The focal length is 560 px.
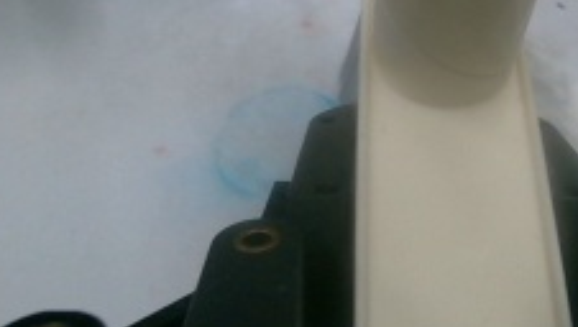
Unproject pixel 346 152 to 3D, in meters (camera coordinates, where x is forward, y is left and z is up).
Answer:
(0.093, -0.010, 0.002)

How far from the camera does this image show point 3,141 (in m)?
0.206

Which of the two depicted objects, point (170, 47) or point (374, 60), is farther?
point (170, 47)

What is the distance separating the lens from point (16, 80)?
8.64 inches

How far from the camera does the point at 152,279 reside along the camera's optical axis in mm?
170

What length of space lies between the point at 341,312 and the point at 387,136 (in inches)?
1.09

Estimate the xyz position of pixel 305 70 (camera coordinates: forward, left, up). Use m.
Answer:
(0.200, -0.007, 0.034)

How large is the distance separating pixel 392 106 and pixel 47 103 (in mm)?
158

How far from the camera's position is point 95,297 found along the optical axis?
0.559 feet

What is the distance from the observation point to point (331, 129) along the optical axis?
100mm

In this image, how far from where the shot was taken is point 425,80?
0.293ft

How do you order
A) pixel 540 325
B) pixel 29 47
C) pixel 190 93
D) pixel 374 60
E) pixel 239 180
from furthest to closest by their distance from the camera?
pixel 29 47 → pixel 190 93 → pixel 239 180 → pixel 374 60 → pixel 540 325

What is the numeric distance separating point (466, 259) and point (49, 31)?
8.04 inches

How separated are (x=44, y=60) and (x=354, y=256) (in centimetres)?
18.3

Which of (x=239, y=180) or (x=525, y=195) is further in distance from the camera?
(x=239, y=180)

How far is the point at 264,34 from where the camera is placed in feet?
0.694

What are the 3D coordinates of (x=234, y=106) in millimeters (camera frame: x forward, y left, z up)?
(197, 18, 20)

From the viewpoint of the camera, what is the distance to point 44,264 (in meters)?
0.179

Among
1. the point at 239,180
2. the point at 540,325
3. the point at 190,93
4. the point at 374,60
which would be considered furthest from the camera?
the point at 190,93

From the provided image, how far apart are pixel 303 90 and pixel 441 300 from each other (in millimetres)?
132

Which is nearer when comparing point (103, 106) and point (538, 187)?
point (538, 187)

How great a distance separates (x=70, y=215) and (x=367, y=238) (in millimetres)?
133

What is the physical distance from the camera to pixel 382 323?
0.071m
